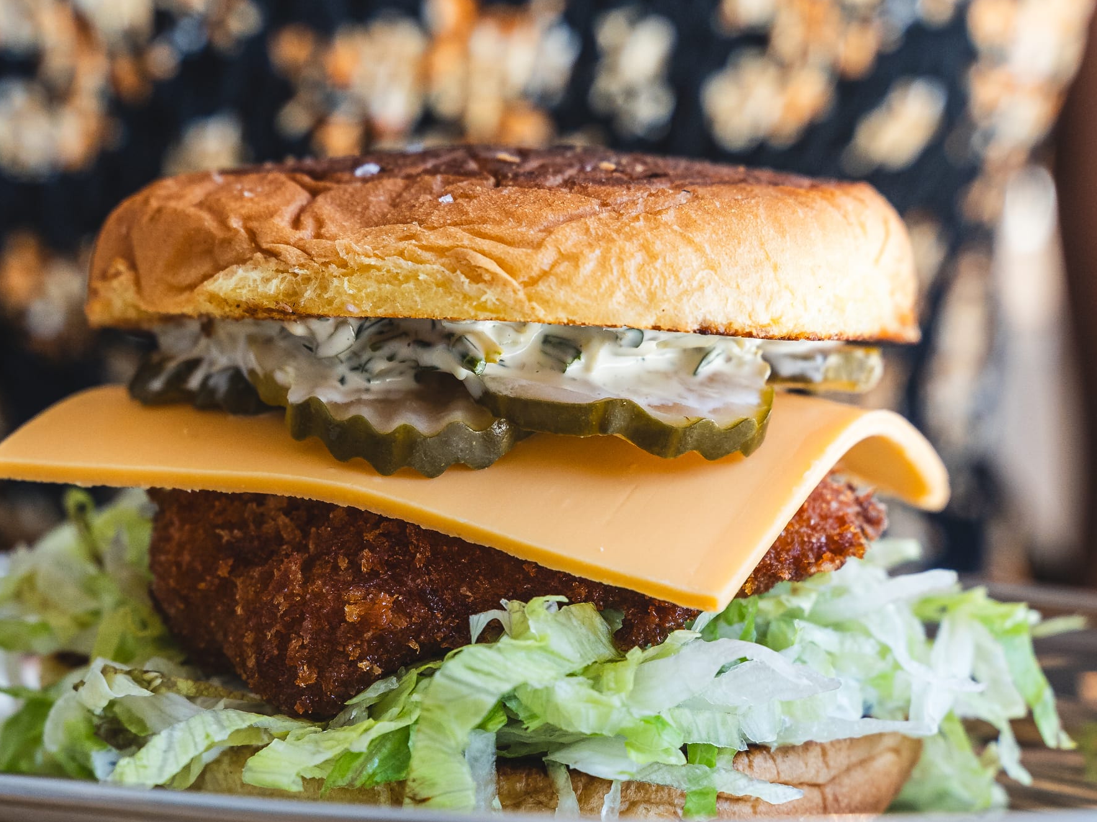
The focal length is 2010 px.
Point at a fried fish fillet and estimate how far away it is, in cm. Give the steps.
Pixel: (397, 585)
Edge pixels: (155, 597), (881, 529)
Span in pixels = √((881 - 155)² + (597 - 529)²) = 729 px
Actual span ≈ 9.5 cm
Distance = focal length × actual span / span in pixels = 2010 × 9.5 / 729 = 26.2 cm
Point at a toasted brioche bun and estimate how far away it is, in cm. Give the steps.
Pixel: (511, 247)
Edge pixels: (101, 241), (908, 253)
Span in pixels = √((908 - 101)² + (253 - 241)²) = 807 px
Actual span ≈ 10.1 cm
Distance = focal length × actual span / span in pixels = 2010 × 10.1 / 807 = 25.2 cm
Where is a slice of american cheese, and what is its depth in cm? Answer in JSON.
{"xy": [514, 493], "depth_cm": 25.7}
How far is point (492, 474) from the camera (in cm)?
25.9
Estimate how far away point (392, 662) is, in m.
0.259
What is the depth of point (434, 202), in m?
0.248
